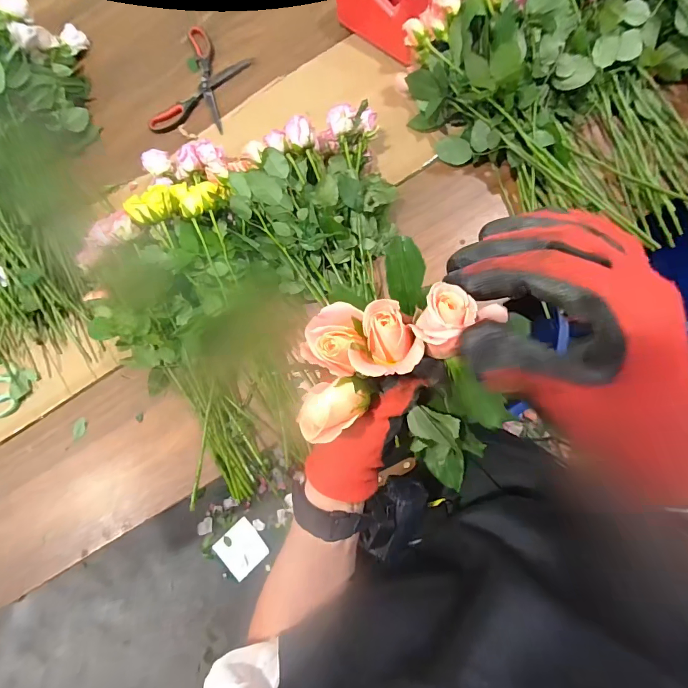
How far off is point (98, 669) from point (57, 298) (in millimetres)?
1536

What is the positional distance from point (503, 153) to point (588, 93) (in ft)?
0.56

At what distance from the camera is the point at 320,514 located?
282 millimetres

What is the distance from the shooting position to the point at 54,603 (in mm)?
1368

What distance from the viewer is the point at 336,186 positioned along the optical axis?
0.59 m

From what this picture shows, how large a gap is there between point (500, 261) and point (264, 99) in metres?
0.77

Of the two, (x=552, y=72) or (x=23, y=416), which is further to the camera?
(x=23, y=416)

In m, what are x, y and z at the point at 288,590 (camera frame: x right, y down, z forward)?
(-0.051, 0.228, 0.343)

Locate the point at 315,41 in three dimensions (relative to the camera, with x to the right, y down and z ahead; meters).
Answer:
(-0.059, -0.629, 0.771)

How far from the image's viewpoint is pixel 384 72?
0.70m

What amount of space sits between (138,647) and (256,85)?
1.80m

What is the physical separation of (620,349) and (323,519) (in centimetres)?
22.4

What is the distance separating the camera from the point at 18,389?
2.258 ft

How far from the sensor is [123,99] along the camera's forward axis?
2.700ft

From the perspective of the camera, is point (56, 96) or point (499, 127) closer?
point (499, 127)

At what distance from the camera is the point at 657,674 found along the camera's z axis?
0.18 m

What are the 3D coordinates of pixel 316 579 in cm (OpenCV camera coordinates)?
(-2.6, 22.1, 34.7)

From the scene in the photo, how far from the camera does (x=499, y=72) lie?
51.4 centimetres

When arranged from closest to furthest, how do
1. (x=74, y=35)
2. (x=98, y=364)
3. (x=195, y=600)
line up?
(x=98, y=364) → (x=74, y=35) → (x=195, y=600)

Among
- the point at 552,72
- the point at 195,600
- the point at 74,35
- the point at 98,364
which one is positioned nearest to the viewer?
the point at 552,72

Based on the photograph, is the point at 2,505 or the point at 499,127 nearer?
the point at 499,127

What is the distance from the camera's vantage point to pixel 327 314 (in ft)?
0.72

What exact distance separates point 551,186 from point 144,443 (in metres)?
0.82
